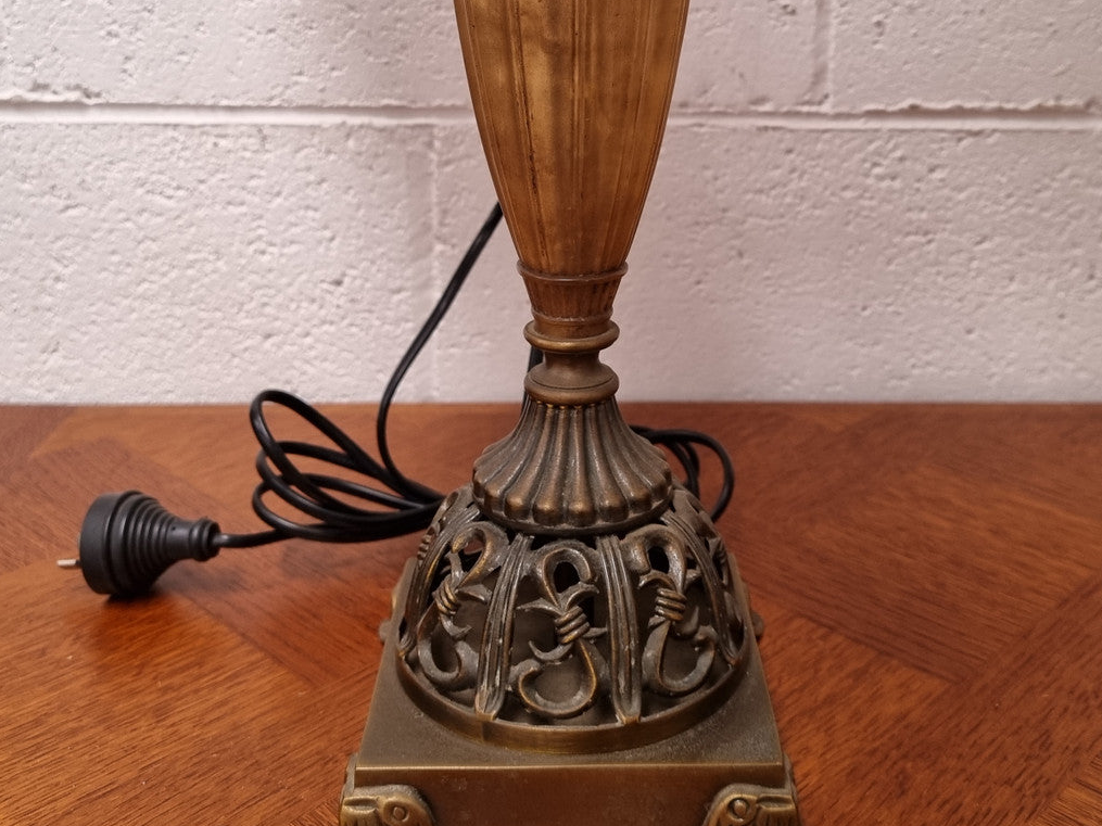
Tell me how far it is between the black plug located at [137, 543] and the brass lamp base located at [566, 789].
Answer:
around 22.8 centimetres
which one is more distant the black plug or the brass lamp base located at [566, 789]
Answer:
the black plug
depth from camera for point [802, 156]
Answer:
around 92.3 centimetres
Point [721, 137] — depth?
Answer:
around 91.8 centimetres
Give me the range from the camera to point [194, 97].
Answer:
around 90.5 centimetres
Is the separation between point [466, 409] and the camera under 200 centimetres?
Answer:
yes
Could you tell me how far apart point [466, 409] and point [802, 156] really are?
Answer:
around 21.4 centimetres
